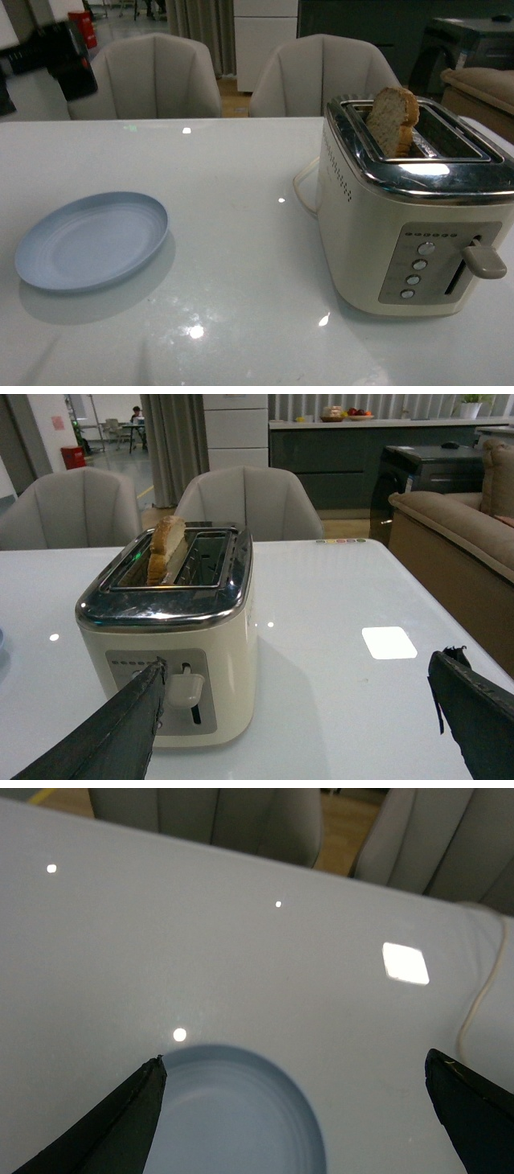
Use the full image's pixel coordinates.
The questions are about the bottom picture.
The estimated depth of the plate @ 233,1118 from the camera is 30.3 centimeters.
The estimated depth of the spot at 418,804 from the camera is 64.7 centimeters.
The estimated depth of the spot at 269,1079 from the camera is 33.0 centimeters.
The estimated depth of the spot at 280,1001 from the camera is 40.1 centimeters.
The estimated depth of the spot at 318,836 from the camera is 63.7 centimeters.
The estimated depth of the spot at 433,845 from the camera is 69.7 centimeters.
